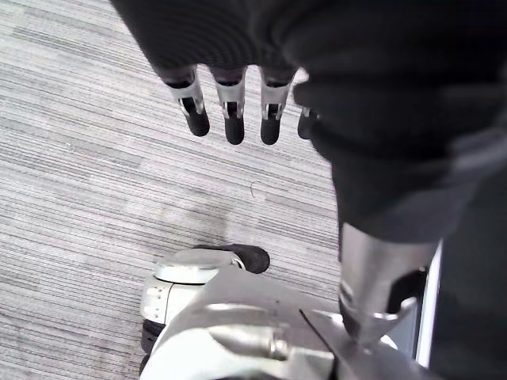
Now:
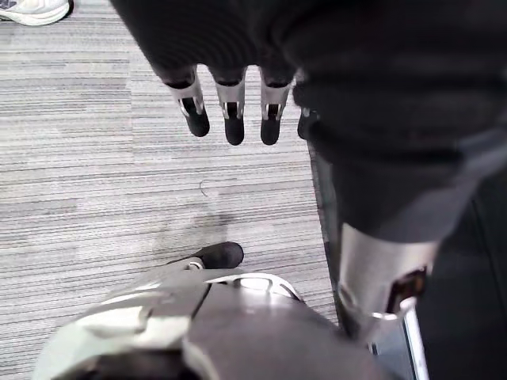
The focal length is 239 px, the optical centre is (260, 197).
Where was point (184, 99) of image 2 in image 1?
on the gripper
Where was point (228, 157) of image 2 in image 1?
[287, 168]
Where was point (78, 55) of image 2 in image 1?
hidden
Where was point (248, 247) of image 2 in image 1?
[275, 259]
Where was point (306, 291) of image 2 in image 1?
hidden
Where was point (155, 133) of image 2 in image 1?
hidden
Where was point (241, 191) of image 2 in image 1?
[287, 204]
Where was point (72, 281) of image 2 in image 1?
[113, 229]
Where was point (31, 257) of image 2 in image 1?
[87, 194]
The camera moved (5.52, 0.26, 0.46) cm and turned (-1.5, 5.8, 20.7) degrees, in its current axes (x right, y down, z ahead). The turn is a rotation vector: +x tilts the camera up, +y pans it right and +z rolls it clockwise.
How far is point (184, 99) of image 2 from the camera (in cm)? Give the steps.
Match in image 1: it moves with the camera, so can't triangulate
Depth: about 14.2 cm
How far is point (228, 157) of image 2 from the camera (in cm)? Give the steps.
Match in image 1: (287, 168)
Lens distortion: small
With the camera's turn undone = (287, 168) rotated by (1.5, -5.8, -20.7) degrees = (250, 159)
Disparity in x = 250 - 228 = 22 px
Pixels from centre = 250 - 260 = -10 px
Depth = (focal length * move right - pixels from centre * move ahead) / disparity = (239 * 5.52 - (-10) * 0.46) / 22 = (1319.28 - (-4.6)) / 22 = 1323.88 / 22 = 60.2 cm
